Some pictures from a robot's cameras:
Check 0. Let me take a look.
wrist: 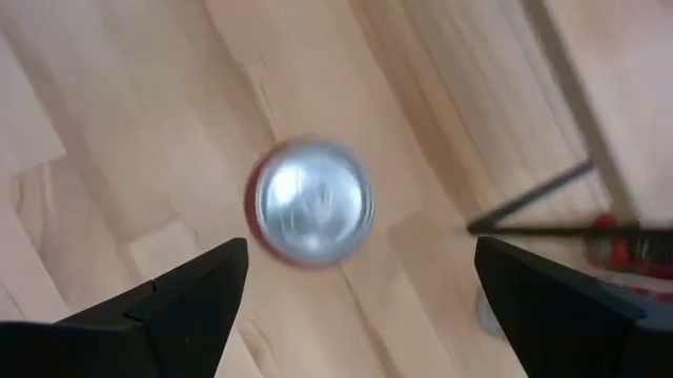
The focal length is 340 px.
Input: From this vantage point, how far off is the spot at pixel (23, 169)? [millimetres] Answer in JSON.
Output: {"result_mm": 238}
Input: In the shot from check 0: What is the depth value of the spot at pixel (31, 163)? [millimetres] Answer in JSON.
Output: {"result_mm": 239}
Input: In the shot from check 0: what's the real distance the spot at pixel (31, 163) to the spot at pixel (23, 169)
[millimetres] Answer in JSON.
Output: {"result_mm": 6}
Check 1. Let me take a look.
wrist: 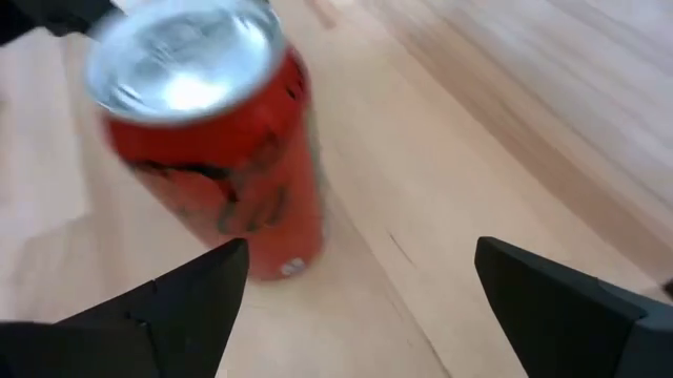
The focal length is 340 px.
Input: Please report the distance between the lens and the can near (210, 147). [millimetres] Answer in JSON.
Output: {"result_mm": 96}
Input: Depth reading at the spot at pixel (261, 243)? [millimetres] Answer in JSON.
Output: {"result_mm": 140}
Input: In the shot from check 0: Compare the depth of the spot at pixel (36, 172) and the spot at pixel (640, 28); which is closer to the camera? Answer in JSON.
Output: {"result": "spot at pixel (36, 172)"}
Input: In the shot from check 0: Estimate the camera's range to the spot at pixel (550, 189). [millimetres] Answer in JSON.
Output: {"result_mm": 325}
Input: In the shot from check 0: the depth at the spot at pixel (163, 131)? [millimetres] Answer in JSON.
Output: {"result_mm": 259}
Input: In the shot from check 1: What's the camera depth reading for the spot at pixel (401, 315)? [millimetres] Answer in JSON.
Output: {"result_mm": 170}
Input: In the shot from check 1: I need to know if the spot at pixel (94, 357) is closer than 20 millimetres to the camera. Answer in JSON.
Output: {"result": false}
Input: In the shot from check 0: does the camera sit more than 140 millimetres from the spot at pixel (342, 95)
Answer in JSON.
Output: {"result": true}
